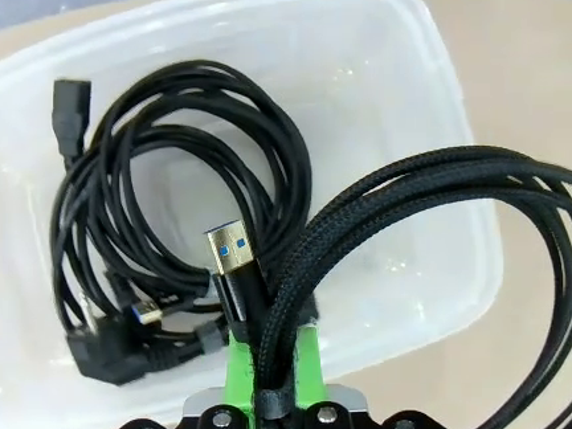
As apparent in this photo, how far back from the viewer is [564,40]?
0.382 metres

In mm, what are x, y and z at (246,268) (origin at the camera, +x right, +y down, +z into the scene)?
(-12, 16, 143)

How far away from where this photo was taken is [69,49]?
0.783ft

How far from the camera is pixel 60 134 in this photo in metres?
0.260

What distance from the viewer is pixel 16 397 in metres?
0.257

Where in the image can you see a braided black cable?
(437, 178)

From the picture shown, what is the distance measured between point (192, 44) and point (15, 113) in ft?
0.411

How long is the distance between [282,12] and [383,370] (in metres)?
0.265

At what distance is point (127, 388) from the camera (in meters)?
0.255

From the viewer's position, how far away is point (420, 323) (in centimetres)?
24.9

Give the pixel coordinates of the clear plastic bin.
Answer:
[437,76]

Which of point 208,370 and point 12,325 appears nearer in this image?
point 208,370

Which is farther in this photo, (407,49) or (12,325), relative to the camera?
(12,325)

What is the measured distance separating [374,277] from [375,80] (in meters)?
0.142

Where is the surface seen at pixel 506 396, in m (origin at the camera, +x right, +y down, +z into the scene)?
(0.189, 0.152, 0.359)

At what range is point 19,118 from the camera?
282mm

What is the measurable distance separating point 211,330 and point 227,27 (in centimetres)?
17.6

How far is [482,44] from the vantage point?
37.4cm

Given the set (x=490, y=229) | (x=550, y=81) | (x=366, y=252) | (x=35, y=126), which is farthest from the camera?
(x=550, y=81)
